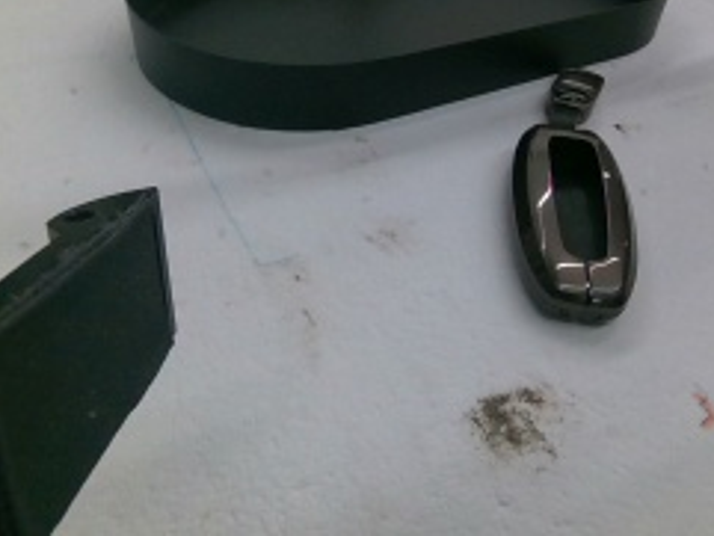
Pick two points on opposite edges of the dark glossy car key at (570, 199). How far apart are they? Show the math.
Real size ≈ 4.1 cm
Edge pixels: (513, 209), (624, 190)
Size in pixels = √((624 − 513)² + (209 − 190)²) = 113 px
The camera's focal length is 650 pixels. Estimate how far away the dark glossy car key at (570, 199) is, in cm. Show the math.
Distance = focal length × real size / size in pixels = 650 × 4.1 / 113 = 23.6 cm
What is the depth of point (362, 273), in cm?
20.5
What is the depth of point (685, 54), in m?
0.351
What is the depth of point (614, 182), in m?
0.228
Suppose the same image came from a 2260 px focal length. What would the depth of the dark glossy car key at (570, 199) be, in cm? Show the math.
Distance = focal length × real size / size in pixels = 2260 × 4.1 / 113 = 82.0 cm
